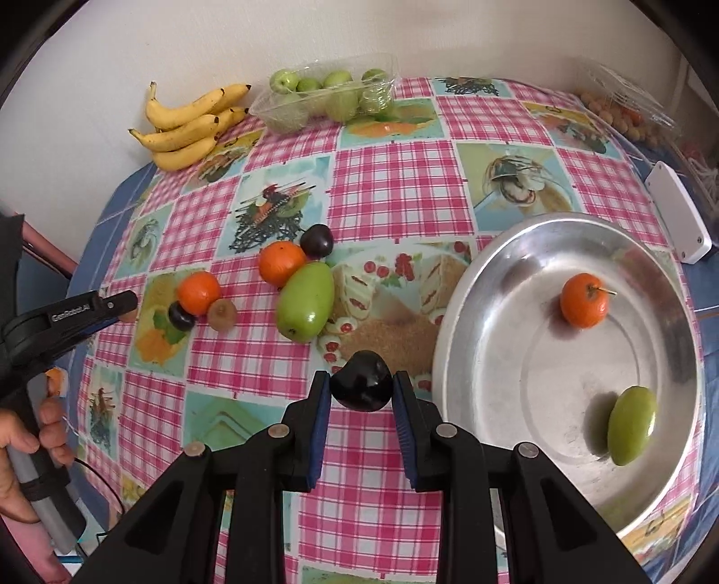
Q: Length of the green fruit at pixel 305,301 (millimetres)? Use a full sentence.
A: Along its longest axis, the green fruit at pixel 305,301 measures 55 millimetres.
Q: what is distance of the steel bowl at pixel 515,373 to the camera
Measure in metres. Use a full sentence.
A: The steel bowl at pixel 515,373 appears at a camera distance of 0.150 metres.
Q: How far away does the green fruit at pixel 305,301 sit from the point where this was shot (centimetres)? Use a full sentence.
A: The camera sees the green fruit at pixel 305,301 at a depth of 16.9 centimetres.
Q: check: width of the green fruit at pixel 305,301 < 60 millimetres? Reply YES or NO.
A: YES
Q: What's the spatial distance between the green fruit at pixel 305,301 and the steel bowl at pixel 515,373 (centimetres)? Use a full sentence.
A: From the green fruit at pixel 305,301 to the steel bowl at pixel 515,373 it is 14.1 centimetres.
